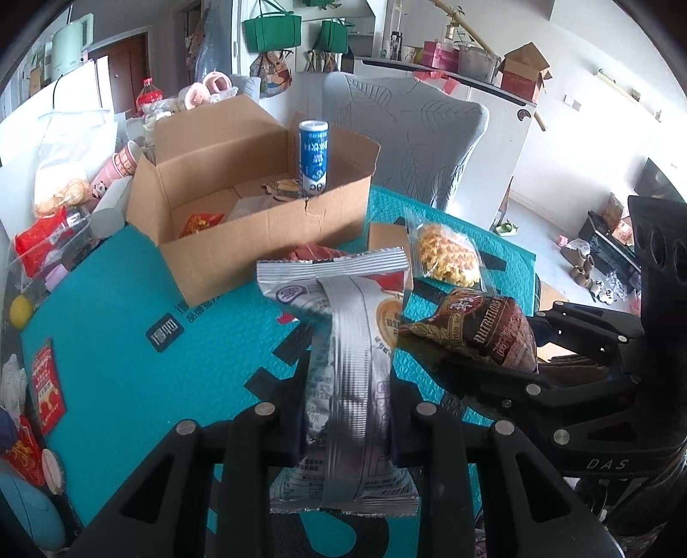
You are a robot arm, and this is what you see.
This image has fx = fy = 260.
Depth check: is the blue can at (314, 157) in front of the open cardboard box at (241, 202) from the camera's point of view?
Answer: Yes.
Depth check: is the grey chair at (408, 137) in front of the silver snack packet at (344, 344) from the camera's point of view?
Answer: No.
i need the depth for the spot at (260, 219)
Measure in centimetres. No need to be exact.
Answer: Approx. 22 cm.
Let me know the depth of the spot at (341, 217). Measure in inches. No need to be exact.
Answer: Approx. 11 in.
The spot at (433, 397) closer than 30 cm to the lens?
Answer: Yes.
